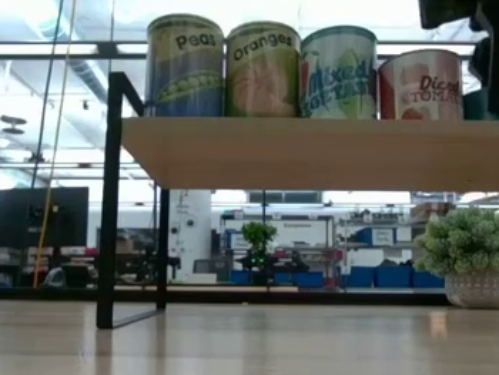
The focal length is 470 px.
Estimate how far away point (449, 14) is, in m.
0.412
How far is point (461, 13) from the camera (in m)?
0.411
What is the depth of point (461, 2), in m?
0.393
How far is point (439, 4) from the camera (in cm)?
39.5
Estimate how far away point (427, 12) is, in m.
0.404
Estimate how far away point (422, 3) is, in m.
0.389
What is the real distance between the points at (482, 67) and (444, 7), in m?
0.069
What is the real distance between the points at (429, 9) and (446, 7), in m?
0.015
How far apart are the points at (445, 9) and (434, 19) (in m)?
0.016
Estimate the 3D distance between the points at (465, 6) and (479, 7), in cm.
7.6
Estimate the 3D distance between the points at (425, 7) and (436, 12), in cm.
1.6
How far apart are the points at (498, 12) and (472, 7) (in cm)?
8.3
